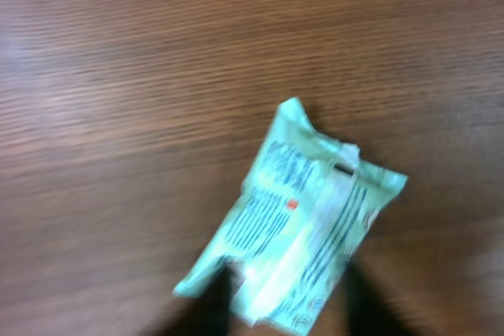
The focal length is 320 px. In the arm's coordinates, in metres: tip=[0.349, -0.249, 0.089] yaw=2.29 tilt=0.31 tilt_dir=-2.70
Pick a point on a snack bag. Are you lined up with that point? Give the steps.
Snack bag: at (317, 193)
Where the gripper would land: (278, 210)
Offset right in the picture ≈ 0.019 m
Offset up in the picture ≈ 0.009 m
Picture right, in the arm's axes = (cos(yaw), sin(yaw)) = (cos(2.29), sin(2.29)) = (-0.659, 0.752)
Picture up, in the arm's axes = (-sin(yaw), cos(yaw)) = (-0.752, -0.659)
Move = offset right × picture right + offset up × picture up = 0.019 × (-0.659, 0.752) + 0.009 × (-0.752, -0.659) = (-0.019, 0.008) m
Goal = tip + move = (0.349, -0.249) + (-0.019, 0.008) = (0.330, -0.241) m
Distance to move = √((-0.019)² + 0.008²) = 0.021 m
Lined up (within 0.02 m)? 0.021 ≥ 0.02, so no
